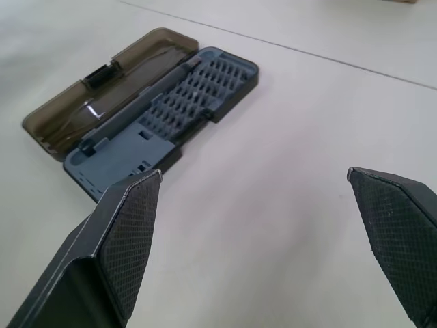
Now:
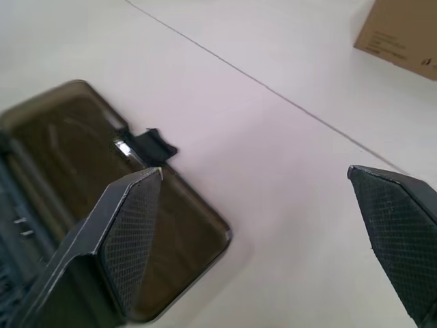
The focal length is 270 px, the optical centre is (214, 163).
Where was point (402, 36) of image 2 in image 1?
out of view
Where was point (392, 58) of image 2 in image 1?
out of view
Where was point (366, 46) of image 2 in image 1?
out of view
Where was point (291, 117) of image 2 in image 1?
[276, 50]
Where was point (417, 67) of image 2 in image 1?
out of view
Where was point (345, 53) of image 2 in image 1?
out of view
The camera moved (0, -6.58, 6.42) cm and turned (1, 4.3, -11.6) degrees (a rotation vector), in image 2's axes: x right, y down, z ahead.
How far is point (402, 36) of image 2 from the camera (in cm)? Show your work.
Same point in image 1: out of view, so can't triangulate
Estimated depth ≈ 27.0 cm
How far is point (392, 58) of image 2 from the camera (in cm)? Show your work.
Same point in image 1: out of view, so can't triangulate
Estimated depth ≈ 28.6 cm
